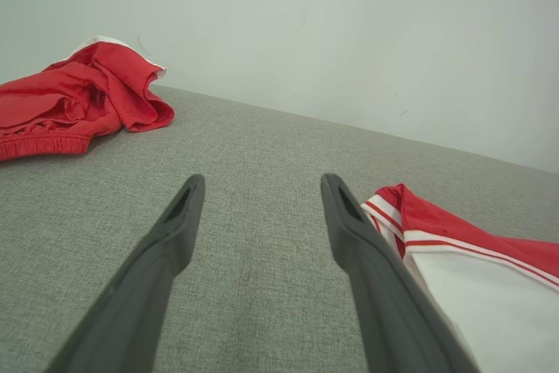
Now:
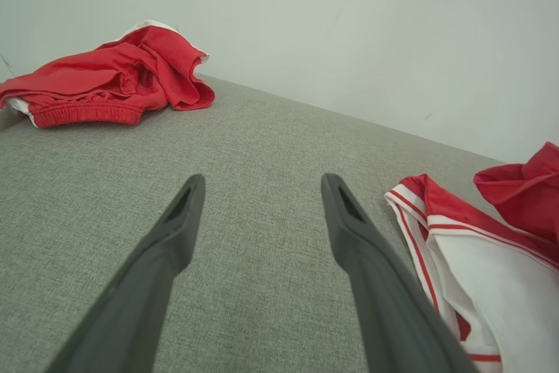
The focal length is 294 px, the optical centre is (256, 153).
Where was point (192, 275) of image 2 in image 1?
hidden
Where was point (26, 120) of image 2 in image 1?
out of view
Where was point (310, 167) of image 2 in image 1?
[279, 185]
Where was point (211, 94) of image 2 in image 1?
[170, 111]
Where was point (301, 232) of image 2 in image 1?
[268, 263]
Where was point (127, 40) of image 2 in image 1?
[76, 59]
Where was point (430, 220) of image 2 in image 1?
[407, 236]
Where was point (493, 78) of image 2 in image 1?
[462, 71]
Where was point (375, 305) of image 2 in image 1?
on the gripper
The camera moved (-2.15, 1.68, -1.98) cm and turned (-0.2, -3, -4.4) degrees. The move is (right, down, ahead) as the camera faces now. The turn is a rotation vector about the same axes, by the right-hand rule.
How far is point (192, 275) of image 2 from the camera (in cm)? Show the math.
In image 1: hidden, so can't triangulate
Estimated depth ≈ 18.5 cm
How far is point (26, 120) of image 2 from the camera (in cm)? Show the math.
In image 1: out of view, so can't triangulate
Estimated depth ≈ 28.0 cm
